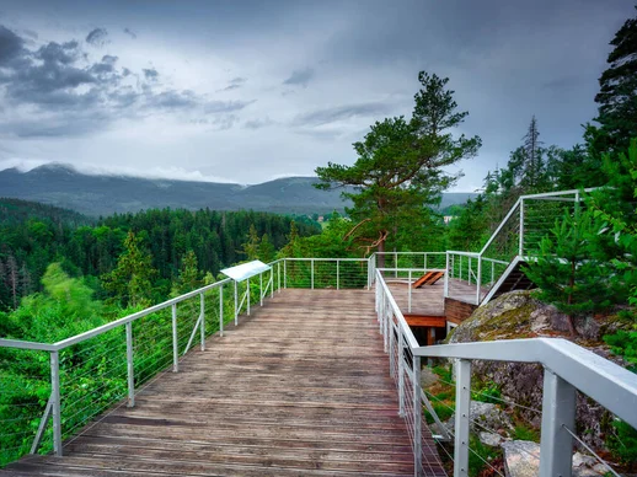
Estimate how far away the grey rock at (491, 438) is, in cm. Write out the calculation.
Endpoints: (478, 437), (501, 440)
True size ≈ 27.4 cm
Size in the image = √((501 - 478)² + (440 - 437)²) = 23 px
Focal length ≈ 390 px
Distance from the camera = focal length × true size / size in the image = 390 × 27.4 / 23 = 464.6 cm
